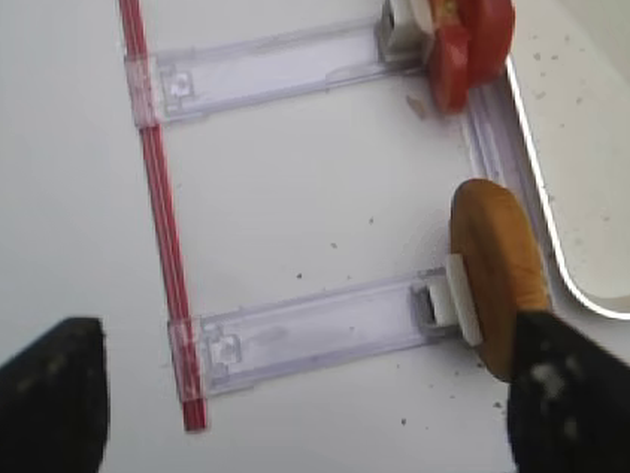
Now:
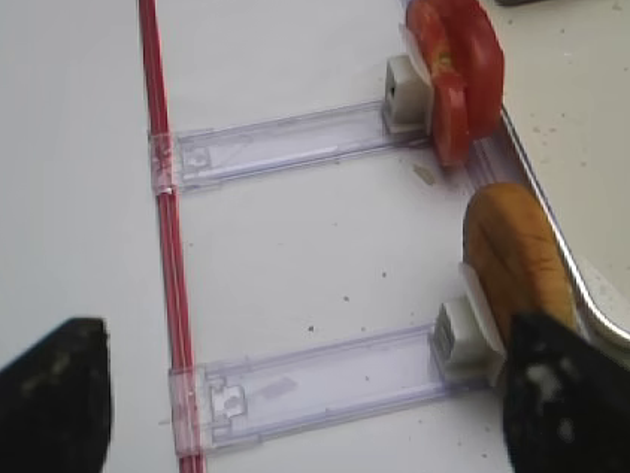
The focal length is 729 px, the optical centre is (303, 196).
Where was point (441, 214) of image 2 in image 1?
[432, 153]
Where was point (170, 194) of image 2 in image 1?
[154, 127]
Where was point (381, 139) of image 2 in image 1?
[374, 66]
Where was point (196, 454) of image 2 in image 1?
[197, 397]
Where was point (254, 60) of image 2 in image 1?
out of view
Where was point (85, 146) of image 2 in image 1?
[56, 64]
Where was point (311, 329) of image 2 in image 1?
[299, 276]
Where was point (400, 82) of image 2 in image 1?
[400, 22]
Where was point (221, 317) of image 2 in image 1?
[213, 264]
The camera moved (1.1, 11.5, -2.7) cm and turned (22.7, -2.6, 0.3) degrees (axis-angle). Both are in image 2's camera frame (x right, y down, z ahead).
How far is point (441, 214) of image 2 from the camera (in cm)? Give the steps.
Same point in image 1: (432, 153)
Lens distortion: small
Corrected for the turn = (432, 153) rotated by (-22.7, 2.6, -0.3) degrees = (476, 452)
Disparity in y = 452 − 214 = 238 px
Pixels from centre = 452 − 196 = 256 px
Depth = (focal length × move down − pixels from centre × move ahead) / disparity = (729 × 11.5 − 256 × (-2.7)) / 238 = (8383.5 − (-691.2)) / 238 = 9074.7 / 238 = 38.1 cm
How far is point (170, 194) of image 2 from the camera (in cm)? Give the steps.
Same point in image 1: (154, 127)
Lens distortion: small
Corrected for the turn = (154, 127) rotated by (-22.7, 2.6, -0.3) degrees = (183, 423)
Disparity in y = 423 − 194 = 229 px
Pixels from centre = 423 − 196 = 227 px
Depth = (focal length × move down − pixels from centre × move ahead) / disparity = (729 × 11.5 − 227 × (-2.7)) / 229 = (8383.5 − (-612.9)) / 229 = 8996.4 / 229 = 39.3 cm
